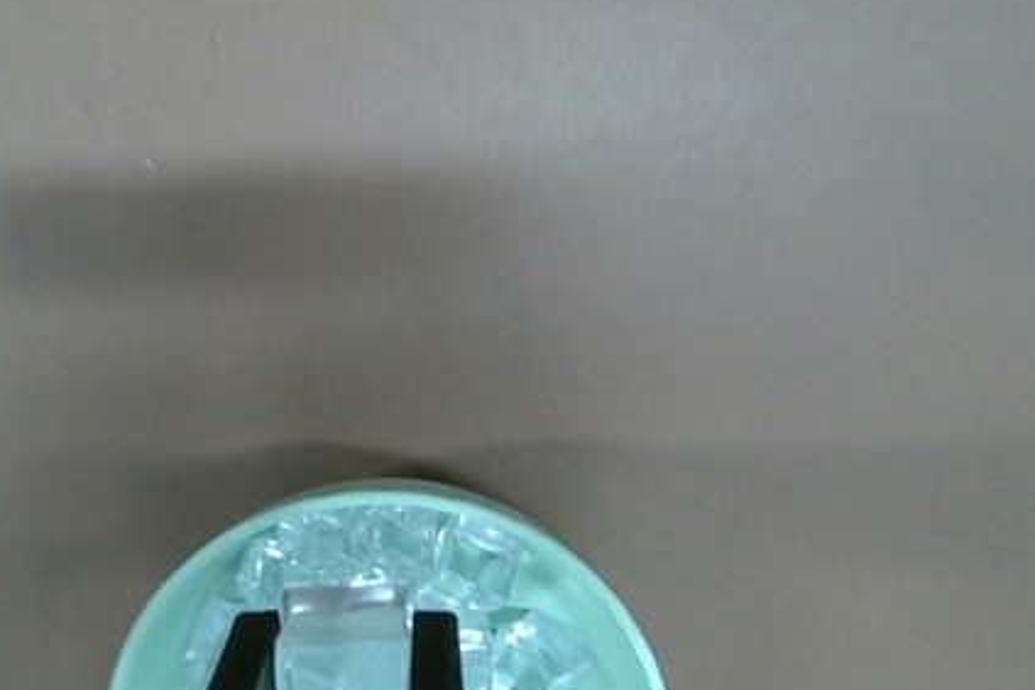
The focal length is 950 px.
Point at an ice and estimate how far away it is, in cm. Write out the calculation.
Pixel: (539, 659)
Edge pixels: (494, 646), (578, 679)
Size in pixels = √((578 - 494)² + (679 - 646)²) = 90 px
Physical size ≈ 2.3 cm
Distance = focal length × physical size / size in pixels = 950 × 2.3 / 90 = 24.3 cm
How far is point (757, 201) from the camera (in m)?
0.249
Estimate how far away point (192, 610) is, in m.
0.241
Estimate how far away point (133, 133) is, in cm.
25.2
